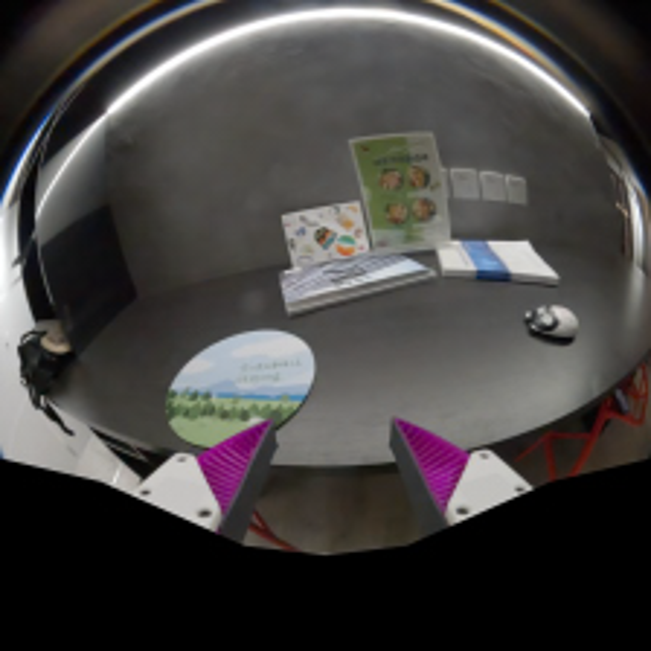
Input: Depth reading at the dark table at (x=350, y=344) (centimetres)? Number only.
Output: 35.0
Input: Depth reading at the spot at pixel (x=504, y=178) (centimetres)? Number only.
Output: 52.0
Input: Depth reading at the spot at pixel (x=294, y=245) (centimetres)? Number only.
Output: 64.5
Input: Depth reading at the spot at pixel (x=219, y=350) (centimetres)? Number only.
Output: 38.7
Input: Depth reading at the spot at pixel (x=277, y=385) (centimetres)? Number only.
Output: 29.7
Input: Depth reading at the spot at pixel (x=431, y=199) (centimetres)? Number only.
Output: 53.8
